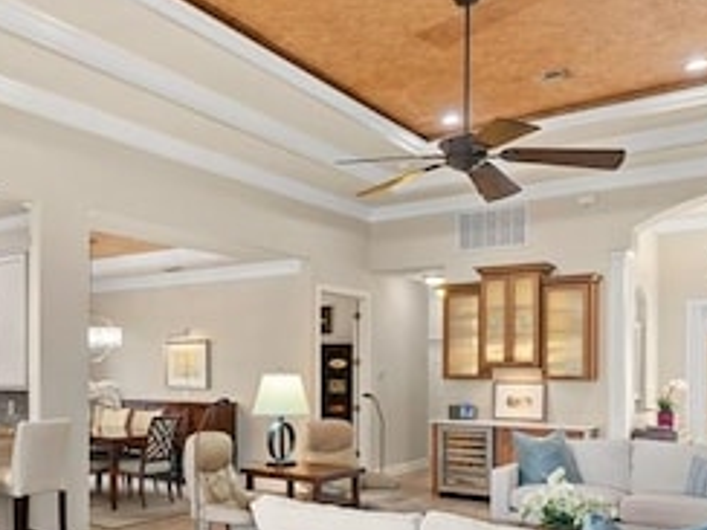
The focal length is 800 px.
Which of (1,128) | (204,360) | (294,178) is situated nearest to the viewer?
(1,128)

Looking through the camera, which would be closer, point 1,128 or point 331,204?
point 1,128

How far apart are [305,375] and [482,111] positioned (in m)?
3.34

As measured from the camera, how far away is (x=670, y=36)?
5782 millimetres

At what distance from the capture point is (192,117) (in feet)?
19.9

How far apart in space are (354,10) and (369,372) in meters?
6.03

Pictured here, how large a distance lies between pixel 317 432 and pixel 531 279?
2922 mm

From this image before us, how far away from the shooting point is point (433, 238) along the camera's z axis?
945cm

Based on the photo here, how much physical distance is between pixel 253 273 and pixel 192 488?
5.49 m

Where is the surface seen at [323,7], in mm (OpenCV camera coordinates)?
(-231, -1430, 4859)

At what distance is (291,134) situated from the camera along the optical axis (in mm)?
6909

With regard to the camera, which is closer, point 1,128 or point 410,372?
point 1,128

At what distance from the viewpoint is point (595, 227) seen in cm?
863

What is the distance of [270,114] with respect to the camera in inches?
252

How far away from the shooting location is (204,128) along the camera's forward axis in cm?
637

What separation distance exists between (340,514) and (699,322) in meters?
9.64

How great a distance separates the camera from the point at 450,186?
8906 mm

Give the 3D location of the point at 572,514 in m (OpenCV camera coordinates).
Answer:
(1.03, 1.25, 4.18)

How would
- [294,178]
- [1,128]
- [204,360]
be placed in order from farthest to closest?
1. [204,360]
2. [294,178]
3. [1,128]

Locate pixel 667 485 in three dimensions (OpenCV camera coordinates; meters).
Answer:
(2.26, 1.70, 6.62)

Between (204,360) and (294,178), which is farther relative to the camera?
(204,360)

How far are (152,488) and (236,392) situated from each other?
1.78 meters

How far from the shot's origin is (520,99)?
6.85 metres
